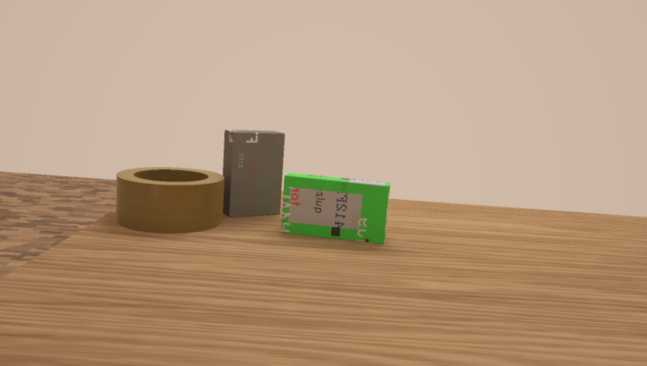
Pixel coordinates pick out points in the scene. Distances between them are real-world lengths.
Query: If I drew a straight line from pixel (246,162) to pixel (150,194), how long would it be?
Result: 0.121 m
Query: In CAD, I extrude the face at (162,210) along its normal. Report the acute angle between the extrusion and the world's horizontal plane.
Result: 0°
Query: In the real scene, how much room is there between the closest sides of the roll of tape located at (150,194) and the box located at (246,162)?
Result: 0.010 m
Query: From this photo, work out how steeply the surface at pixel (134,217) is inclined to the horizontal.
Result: 90°
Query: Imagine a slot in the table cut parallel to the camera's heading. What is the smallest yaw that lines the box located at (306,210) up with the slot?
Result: 81°
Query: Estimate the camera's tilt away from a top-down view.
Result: 80°
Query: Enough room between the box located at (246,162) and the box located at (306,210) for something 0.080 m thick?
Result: no
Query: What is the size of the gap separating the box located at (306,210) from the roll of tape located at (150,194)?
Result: 0.066 m
